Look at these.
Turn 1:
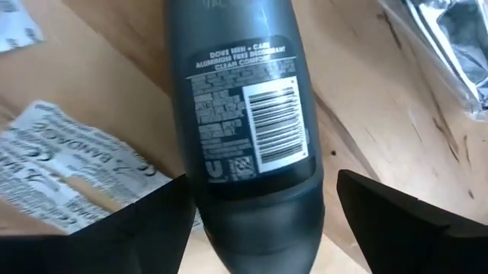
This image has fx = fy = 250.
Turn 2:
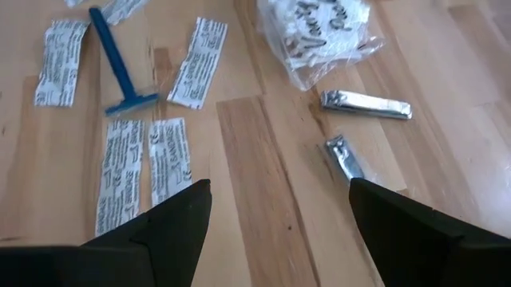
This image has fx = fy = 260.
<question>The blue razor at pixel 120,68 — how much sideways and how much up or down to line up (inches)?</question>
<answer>left by 4.7, then up by 1.6</answer>
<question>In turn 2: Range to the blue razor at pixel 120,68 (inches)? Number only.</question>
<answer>7.8</answer>
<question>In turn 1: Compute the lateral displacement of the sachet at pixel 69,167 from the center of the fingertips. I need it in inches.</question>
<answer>left by 3.3</answer>
